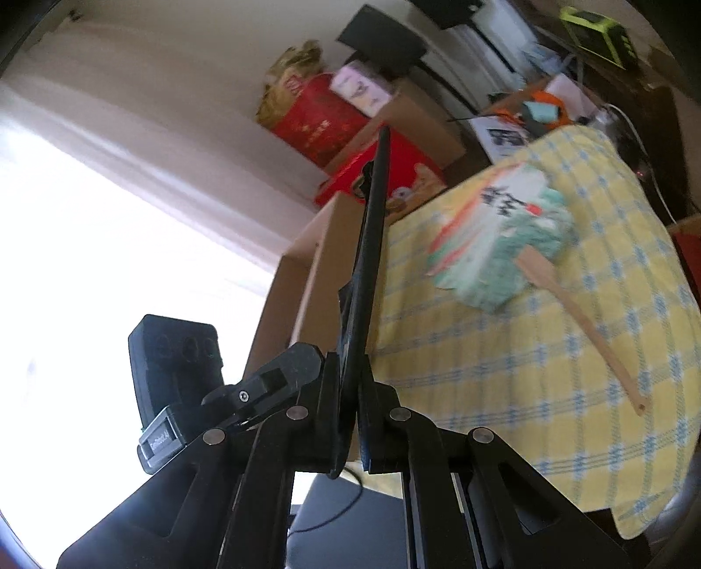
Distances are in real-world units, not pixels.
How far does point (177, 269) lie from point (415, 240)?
1.755ft

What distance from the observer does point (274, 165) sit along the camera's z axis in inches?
27.61

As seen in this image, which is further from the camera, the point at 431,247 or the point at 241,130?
the point at 241,130

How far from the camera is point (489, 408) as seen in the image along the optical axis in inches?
7.58

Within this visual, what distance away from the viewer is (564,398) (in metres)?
0.140

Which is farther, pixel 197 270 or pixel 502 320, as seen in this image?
pixel 197 270

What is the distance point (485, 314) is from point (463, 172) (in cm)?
56.8

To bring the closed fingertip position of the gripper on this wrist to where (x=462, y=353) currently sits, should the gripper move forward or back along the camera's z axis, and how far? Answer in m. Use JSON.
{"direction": "forward", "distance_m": 0.116}

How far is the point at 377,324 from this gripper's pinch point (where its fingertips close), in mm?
251

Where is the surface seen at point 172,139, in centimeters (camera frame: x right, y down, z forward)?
(-44.1, -39.0, 51.4)

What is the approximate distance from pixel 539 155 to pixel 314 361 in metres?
0.346

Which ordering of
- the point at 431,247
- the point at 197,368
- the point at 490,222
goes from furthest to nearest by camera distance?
the point at 431,247 > the point at 490,222 > the point at 197,368

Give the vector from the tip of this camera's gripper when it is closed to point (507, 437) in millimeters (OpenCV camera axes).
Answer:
(131, 82, 34)

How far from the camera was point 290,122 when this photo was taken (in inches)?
27.05

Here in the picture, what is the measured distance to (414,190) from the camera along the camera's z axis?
70.9cm

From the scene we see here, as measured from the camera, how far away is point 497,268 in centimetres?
24.1

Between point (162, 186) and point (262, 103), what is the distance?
0.427m

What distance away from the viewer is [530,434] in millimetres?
149

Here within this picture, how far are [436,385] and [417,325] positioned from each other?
84 mm

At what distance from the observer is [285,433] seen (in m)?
0.070

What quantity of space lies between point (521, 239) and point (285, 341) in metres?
0.450

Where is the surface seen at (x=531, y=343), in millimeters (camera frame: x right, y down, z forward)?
(160, 45, 187)

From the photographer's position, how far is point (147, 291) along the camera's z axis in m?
0.513

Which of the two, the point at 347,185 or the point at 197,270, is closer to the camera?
the point at 197,270

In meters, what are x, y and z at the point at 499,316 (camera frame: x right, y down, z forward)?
(0.148, 0.025, 0.226)

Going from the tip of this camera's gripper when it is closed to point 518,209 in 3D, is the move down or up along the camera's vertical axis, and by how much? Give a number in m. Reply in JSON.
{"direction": "up", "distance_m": 0.124}

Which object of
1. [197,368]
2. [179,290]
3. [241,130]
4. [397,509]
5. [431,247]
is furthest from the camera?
[241,130]
